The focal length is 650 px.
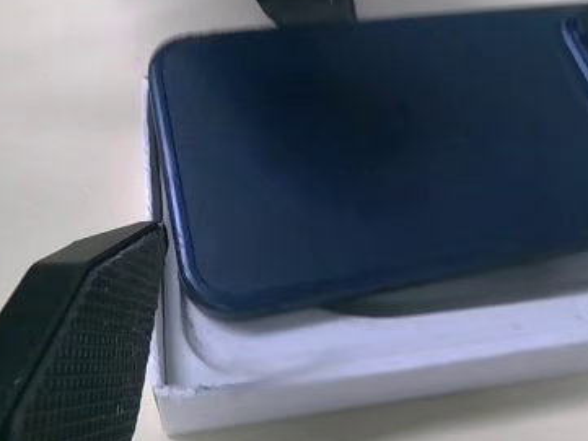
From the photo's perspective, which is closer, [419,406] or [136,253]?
[136,253]

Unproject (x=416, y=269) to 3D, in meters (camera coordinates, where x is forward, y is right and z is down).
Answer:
(0.142, 0.027, 0.011)

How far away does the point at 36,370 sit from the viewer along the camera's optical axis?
0.06 meters

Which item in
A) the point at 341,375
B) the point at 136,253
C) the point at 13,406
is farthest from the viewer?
the point at 341,375

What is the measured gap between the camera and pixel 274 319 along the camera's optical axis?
0.14 meters

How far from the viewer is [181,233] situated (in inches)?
5.59

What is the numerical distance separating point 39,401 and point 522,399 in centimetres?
10.8

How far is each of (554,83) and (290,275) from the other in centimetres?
9.5

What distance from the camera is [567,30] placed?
184 mm

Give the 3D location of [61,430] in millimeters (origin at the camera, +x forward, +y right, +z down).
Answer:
(67, -23, 21)

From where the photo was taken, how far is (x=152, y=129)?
16.4 cm

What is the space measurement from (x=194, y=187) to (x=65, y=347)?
0.08m

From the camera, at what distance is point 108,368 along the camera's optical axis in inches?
3.09

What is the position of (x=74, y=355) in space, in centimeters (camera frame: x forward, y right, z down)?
(7.0, -2.3, 1.4)

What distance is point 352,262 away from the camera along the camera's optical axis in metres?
0.14

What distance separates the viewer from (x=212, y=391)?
5.11 inches

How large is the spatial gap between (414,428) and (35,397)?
0.09 m

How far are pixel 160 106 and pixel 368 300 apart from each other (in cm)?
6.8

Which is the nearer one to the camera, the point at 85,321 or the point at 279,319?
the point at 85,321

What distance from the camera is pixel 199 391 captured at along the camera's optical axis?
13.0 centimetres

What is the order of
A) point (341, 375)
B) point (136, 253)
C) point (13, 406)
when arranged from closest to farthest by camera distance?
point (13, 406), point (136, 253), point (341, 375)

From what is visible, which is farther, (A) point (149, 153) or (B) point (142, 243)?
(A) point (149, 153)
